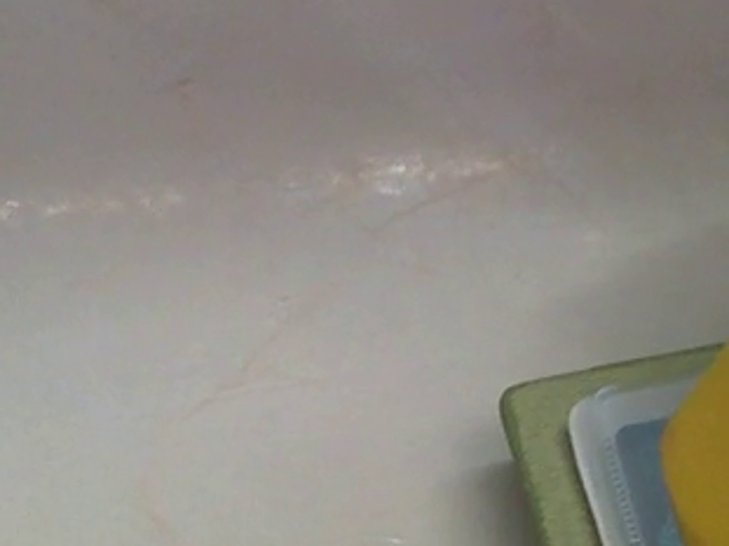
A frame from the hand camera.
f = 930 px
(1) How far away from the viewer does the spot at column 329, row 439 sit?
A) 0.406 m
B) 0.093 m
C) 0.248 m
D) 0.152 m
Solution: D)
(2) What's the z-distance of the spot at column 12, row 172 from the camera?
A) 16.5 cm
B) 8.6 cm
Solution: A)
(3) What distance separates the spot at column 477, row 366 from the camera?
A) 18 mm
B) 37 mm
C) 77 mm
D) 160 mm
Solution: D)
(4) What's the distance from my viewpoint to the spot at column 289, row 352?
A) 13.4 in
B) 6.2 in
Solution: B)
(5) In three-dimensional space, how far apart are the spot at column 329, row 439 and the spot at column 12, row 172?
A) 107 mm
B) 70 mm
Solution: B)
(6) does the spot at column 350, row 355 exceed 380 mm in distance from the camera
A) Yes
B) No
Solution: B)
